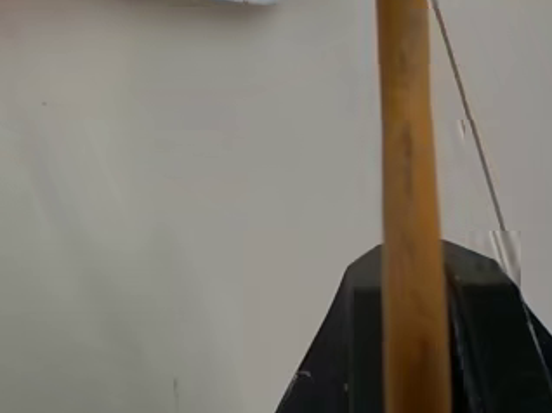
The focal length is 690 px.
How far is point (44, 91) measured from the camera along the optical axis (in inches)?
7.85

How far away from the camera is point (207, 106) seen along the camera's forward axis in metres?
0.234

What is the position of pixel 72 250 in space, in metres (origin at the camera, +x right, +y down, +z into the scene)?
(-0.057, 0.012, 0.202)

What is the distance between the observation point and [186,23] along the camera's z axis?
230 mm

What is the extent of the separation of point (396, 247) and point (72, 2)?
17.2cm

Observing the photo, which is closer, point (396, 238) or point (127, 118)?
point (396, 238)

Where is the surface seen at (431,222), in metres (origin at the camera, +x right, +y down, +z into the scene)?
(0.014, 0.001, 0.061)

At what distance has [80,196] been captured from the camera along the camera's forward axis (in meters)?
0.205

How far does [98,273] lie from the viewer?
0.206 m

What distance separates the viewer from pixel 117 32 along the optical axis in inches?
8.42

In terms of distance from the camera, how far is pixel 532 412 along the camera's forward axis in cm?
5.9

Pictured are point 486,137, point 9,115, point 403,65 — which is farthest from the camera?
point 486,137

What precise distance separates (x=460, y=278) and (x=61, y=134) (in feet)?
0.509

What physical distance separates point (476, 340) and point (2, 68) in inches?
6.48

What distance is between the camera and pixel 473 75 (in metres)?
0.341

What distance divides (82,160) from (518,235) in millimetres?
240

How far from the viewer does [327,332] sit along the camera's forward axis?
0.071 metres

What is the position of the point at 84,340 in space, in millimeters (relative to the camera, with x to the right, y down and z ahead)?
(-54, 38, 201)

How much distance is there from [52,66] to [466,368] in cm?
16.9

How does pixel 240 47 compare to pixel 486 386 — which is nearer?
pixel 486 386

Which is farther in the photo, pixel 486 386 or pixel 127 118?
pixel 127 118

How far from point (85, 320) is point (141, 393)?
0.028m

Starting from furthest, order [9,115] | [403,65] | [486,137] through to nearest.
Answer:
[486,137] > [9,115] > [403,65]
